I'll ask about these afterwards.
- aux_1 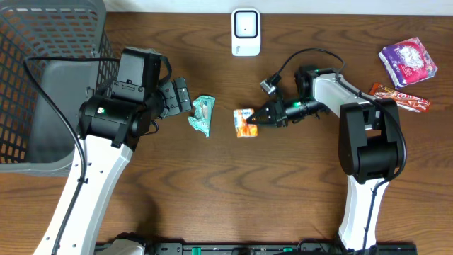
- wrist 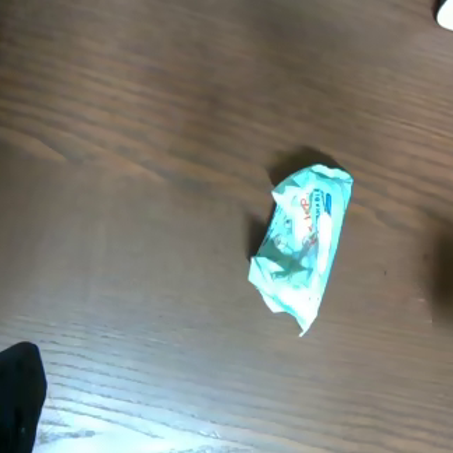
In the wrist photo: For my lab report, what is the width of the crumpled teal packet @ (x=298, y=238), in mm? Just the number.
51
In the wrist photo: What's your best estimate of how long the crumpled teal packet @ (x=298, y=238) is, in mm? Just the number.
113
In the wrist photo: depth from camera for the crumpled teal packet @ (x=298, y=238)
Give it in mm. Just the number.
327
